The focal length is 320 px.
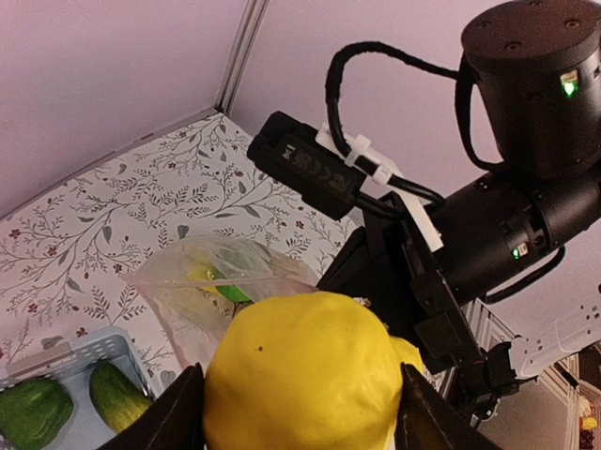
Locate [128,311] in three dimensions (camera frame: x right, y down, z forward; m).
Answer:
(-0.222, 0.119, 0.368)

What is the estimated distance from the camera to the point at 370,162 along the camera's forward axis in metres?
0.120

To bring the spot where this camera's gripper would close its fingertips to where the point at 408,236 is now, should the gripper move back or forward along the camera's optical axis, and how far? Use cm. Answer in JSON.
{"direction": "forward", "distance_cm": 4.1}

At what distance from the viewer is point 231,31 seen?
1.844 feet

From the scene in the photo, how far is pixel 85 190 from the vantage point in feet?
1.442

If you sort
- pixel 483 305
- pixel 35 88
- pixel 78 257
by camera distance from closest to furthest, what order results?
1. pixel 35 88
2. pixel 78 257
3. pixel 483 305

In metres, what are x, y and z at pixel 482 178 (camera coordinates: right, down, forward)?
(0.092, -0.021, 0.141)

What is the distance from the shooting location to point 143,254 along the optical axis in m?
0.425

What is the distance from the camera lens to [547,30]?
72 mm

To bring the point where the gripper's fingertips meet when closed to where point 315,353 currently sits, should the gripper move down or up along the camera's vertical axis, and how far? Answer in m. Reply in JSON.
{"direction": "up", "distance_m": 0.020}

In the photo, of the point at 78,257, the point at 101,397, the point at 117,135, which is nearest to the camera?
the point at 101,397

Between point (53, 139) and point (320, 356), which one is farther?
point (53, 139)

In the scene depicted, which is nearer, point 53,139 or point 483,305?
point 53,139

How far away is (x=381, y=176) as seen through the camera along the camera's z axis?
0.387 feet

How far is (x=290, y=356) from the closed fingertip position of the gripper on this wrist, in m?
0.028

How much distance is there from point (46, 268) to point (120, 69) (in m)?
0.317

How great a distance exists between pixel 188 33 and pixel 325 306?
0.560 meters

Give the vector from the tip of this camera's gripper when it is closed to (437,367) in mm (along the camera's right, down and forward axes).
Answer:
(69, 21, 45)

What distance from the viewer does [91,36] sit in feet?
1.056

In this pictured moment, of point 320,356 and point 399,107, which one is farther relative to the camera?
point 399,107

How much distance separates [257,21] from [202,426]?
2.210 feet

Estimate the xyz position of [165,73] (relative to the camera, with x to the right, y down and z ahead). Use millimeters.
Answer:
(-237, -265, 502)

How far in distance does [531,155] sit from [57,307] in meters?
0.485

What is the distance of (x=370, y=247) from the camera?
0.507 ft

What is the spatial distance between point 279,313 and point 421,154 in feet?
1.755

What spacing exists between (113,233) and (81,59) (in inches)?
10.21

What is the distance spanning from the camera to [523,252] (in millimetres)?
125
